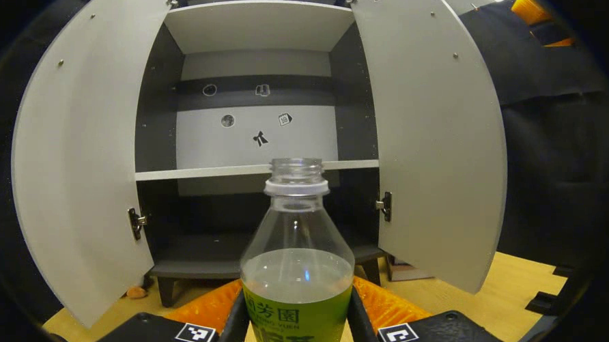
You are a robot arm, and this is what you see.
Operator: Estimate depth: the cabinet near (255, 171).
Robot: Relative to the camera, the cabinet near (255, 171) sits at a depth of 345 mm.
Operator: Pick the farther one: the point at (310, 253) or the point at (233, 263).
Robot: For the point at (310, 253) versus the point at (233, 263), the deeper object is the point at (233, 263).
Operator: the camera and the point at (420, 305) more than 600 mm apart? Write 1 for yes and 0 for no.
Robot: 0
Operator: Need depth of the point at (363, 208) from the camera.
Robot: In camera coordinates, the point at (363, 208) has a depth of 470 mm.
